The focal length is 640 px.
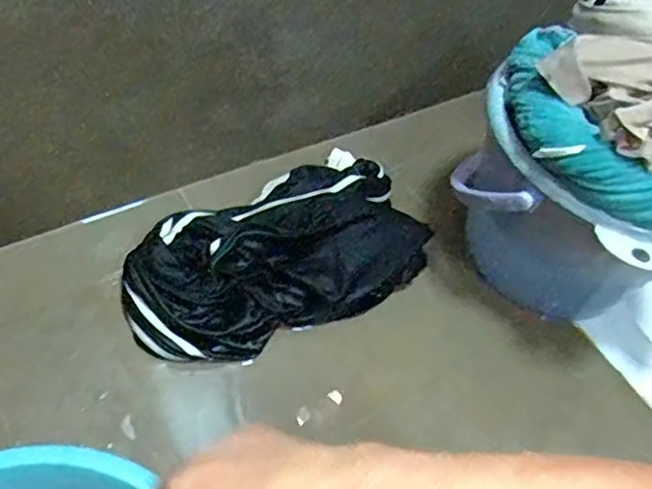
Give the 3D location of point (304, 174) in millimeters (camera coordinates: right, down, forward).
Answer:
(-29, -91, 832)

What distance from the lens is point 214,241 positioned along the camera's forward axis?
0.752 metres

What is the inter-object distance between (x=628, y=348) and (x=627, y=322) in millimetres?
35

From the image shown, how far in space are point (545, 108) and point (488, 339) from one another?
281 millimetres

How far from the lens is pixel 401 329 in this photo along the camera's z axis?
2.546ft

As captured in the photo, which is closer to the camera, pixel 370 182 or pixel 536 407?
pixel 536 407

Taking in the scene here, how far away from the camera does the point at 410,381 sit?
2.551 ft

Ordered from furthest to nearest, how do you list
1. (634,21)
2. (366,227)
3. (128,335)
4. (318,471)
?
(366,227), (128,335), (634,21), (318,471)

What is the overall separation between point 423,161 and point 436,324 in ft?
0.924

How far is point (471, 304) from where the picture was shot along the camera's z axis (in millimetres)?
802

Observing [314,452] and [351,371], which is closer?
[314,452]

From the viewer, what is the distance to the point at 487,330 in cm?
78.0

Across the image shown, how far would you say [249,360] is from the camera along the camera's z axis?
28.89 inches

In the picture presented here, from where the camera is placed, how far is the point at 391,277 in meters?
0.793

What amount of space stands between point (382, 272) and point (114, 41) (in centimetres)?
43.6

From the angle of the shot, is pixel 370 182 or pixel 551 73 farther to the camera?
pixel 370 182

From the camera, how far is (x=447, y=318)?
0.781m

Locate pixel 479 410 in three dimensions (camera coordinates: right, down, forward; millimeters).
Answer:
(180, 197, 768)

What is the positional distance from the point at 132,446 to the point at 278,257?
26.8 centimetres

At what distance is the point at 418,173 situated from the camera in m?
0.960

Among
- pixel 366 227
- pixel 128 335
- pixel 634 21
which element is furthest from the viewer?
pixel 366 227

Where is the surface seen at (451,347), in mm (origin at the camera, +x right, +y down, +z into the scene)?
(148, 123, 772)

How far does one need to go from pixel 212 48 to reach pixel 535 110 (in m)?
0.396
